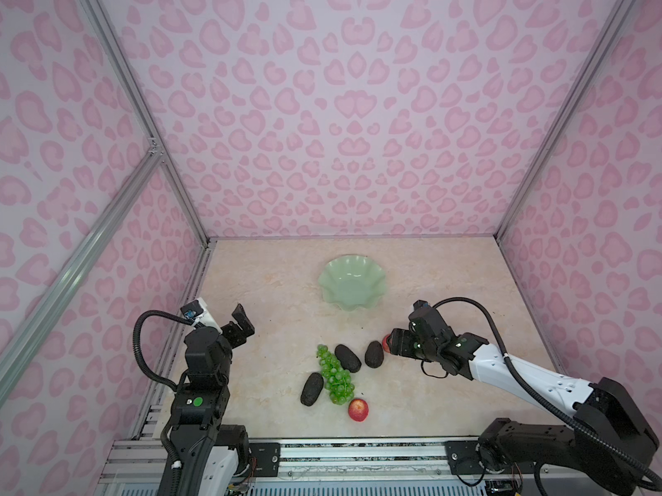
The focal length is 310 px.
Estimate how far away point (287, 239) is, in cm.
124.5
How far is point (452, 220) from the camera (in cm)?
121.2
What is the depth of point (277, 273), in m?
1.126
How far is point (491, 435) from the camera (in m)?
0.651
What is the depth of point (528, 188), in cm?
105.9
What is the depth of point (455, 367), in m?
0.602
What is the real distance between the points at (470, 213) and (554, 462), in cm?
85.9
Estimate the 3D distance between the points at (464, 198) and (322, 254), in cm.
56.4
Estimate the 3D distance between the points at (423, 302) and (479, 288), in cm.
38.0
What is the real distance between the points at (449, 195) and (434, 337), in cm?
65.2
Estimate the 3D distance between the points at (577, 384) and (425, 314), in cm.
27.1
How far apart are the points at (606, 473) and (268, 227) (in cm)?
112.3
